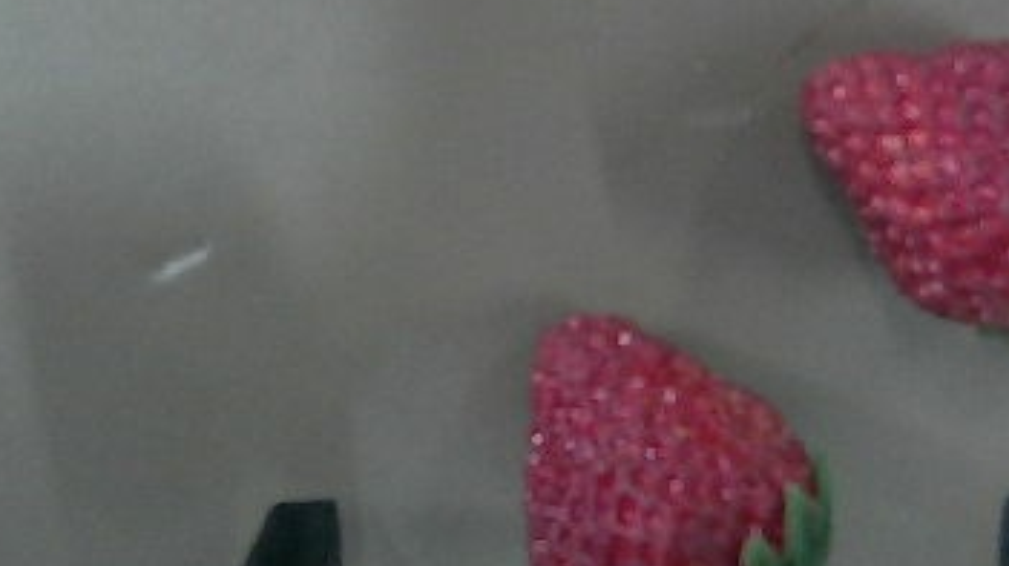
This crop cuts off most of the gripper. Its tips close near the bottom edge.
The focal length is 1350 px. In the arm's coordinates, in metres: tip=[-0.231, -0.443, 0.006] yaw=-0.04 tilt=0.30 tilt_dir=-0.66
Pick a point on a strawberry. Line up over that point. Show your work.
Strawberry: at (676, 501)
Where the gripper would land: (671, 551)
Error right in the image ≈ -0.006 m
Error up in the image ≈ 0.020 m
Image right, in the arm's axes = (cos(yaw), sin(yaw)) = (cos(-0.04), sin(-0.04)) = (0.999, -0.040)
Image up, in the arm's axes = (-sin(yaw), cos(yaw)) = (0.040, 0.999)
Move = error right × image right + error up × image up = -0.006 × (0.999, -0.040) + 0.020 × (0.040, 0.999) = (-0.005, 0.020) m
New position = tip + move = (-0.231, -0.443) + (-0.005, 0.020) = (-0.236, -0.423) m
Distance to move = √((-0.005)² + 0.020²) = 0.021 m
Lined up before the move (within 0.02 m)? 0.021 ≥ 0.02, so no
